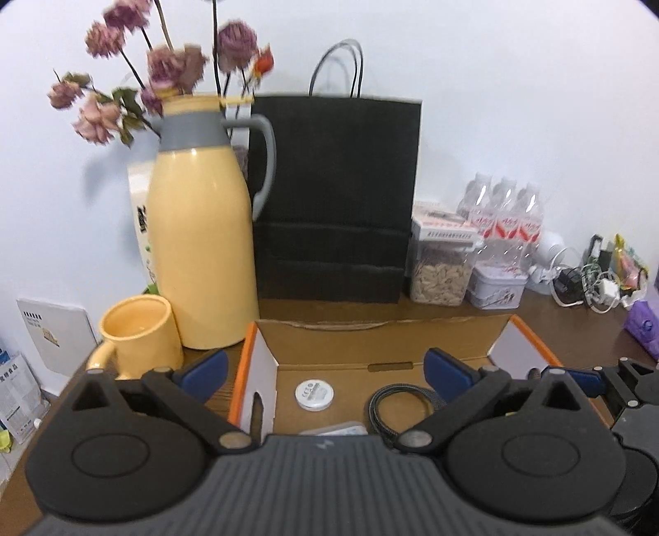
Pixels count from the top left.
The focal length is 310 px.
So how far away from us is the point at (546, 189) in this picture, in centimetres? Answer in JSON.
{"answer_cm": 54.2}
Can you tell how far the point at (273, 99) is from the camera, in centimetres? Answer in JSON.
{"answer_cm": 40.4}
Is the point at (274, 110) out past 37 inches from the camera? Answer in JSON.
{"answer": false}
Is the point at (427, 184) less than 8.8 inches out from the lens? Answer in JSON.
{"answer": false}
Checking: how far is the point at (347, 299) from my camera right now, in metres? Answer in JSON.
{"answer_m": 0.519}
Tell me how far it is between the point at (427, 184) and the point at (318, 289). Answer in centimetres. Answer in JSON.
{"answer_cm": 29.1}
